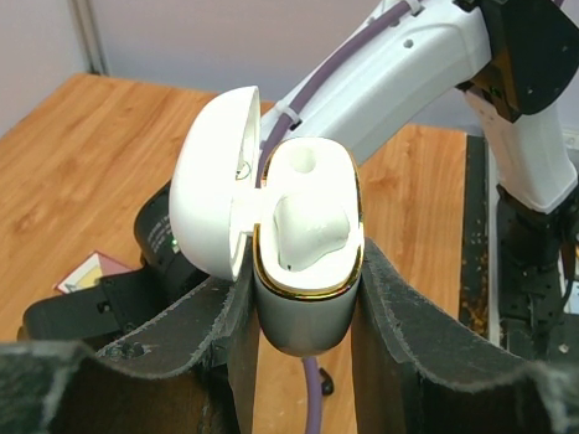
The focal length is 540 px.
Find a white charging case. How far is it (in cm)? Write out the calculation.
Position in the image: (298, 213)
Opposite edges: (191, 127), (354, 292)
Size in pixels = √((354 − 191)² + (292 − 127)²) = 232 px
Real size ≈ 4.7 cm
Distance = focal length × real size / size in pixels = 540 × 4.7 / 232 = 10.9 cm
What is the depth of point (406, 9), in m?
0.316
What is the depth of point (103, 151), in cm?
80.8
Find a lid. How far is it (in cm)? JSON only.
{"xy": [213, 190], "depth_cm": 9.9}
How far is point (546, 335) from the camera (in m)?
0.578
